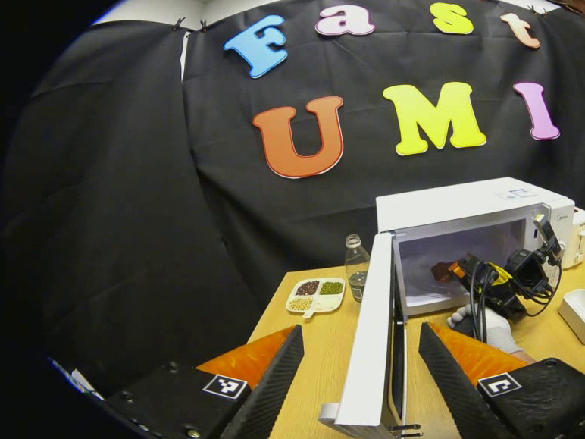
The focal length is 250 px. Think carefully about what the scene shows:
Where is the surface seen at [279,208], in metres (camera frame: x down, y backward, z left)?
(-0.039, -0.803, 0.043)

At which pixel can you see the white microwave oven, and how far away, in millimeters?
(467, 208), 346 millimeters

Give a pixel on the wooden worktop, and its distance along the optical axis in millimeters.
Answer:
(315, 371), 368 millimeters

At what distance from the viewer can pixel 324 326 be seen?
49.2 cm

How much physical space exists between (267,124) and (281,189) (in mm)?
252

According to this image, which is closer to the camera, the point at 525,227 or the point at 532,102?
the point at 525,227

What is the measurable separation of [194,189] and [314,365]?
0.677 meters

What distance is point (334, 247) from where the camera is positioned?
2.609 feet

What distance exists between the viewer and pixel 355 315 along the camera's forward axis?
0.500m

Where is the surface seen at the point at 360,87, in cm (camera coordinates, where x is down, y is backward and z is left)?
(-50.6, -68.0, -19.1)

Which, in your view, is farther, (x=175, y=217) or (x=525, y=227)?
(x=175, y=217)

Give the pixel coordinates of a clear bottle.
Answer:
(357, 268)

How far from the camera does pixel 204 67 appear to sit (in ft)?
2.471

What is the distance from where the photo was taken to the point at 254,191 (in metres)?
0.801

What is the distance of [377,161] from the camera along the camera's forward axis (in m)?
0.724

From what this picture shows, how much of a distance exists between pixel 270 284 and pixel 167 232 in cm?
42.6

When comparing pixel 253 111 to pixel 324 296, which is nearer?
pixel 324 296

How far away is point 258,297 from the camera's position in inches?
34.90

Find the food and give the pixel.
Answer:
(442, 272)

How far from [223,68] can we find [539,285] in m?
1.147

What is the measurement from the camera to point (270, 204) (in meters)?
0.803
